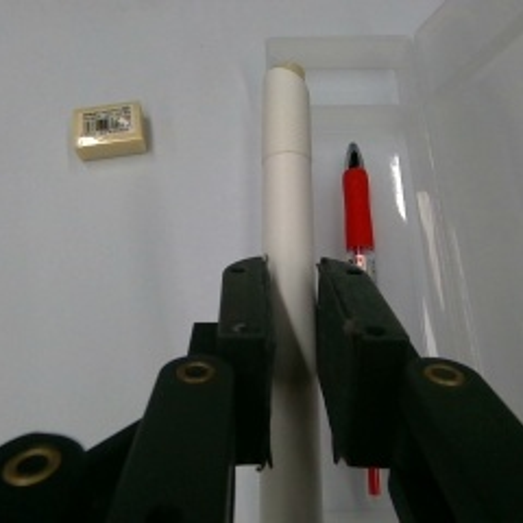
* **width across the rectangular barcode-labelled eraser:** 32 mm
